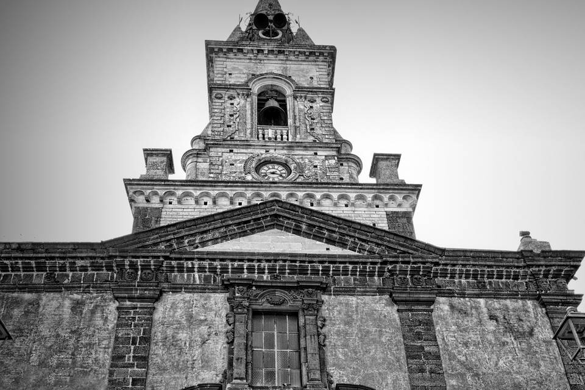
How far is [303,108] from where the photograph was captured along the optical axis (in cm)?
2827

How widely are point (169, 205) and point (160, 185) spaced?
82cm

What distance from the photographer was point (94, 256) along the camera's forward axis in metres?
17.5

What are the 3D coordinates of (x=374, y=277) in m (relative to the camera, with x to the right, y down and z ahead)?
(2.15, 2.16, 17.91)

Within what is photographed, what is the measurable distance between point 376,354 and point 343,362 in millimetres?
842

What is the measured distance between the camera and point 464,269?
18203 mm

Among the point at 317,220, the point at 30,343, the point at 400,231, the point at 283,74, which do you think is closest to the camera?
the point at 30,343

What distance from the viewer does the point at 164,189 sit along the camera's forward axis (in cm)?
2336

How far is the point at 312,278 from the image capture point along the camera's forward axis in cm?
1739

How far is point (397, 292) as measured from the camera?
17484mm

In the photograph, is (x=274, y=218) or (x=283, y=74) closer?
(x=274, y=218)

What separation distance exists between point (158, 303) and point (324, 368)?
4389 mm

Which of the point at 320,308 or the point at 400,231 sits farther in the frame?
the point at 400,231

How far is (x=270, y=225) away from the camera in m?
18.9

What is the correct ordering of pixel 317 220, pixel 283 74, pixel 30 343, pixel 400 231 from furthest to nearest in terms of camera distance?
pixel 283 74 > pixel 400 231 > pixel 317 220 > pixel 30 343

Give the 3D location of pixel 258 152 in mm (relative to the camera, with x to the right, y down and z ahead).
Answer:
(-1286, -1633, 26000)

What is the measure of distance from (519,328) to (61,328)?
1120 centimetres

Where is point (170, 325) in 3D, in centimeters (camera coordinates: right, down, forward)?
(-292, 314, 1644)

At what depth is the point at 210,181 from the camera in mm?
23547

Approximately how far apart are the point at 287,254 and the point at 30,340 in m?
6.53

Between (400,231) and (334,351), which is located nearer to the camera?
(334,351)

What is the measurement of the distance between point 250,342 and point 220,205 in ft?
26.1

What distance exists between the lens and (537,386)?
16078mm
